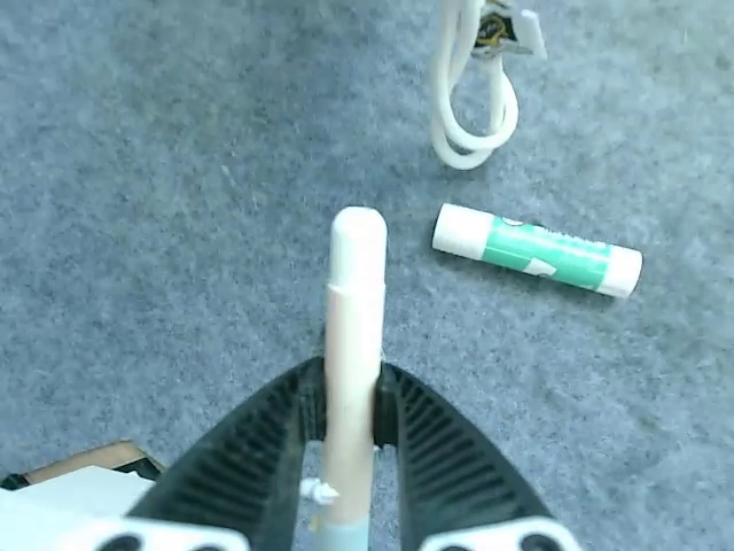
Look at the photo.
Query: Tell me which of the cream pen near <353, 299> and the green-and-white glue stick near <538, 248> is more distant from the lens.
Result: green-and-white glue stick
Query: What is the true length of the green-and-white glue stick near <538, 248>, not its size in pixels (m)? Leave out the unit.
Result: 0.083
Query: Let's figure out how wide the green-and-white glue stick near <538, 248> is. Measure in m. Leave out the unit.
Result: 0.020
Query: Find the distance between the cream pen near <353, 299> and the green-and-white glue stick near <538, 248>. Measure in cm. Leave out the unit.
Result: 12.5
